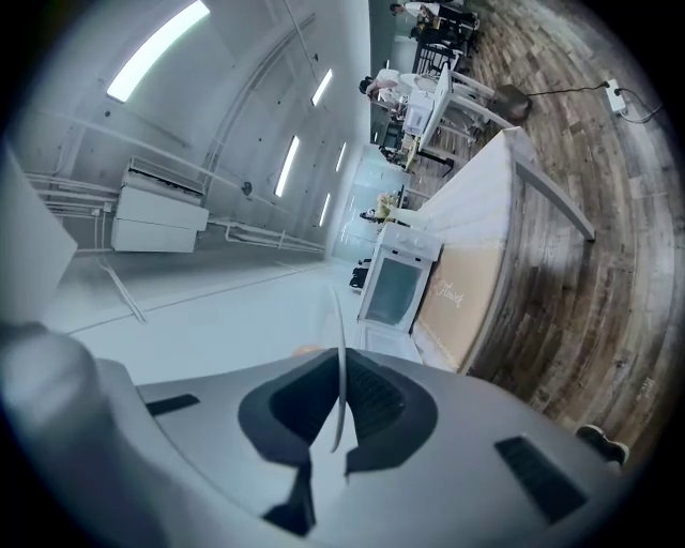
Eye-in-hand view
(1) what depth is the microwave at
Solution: It's 673 millimeters away.
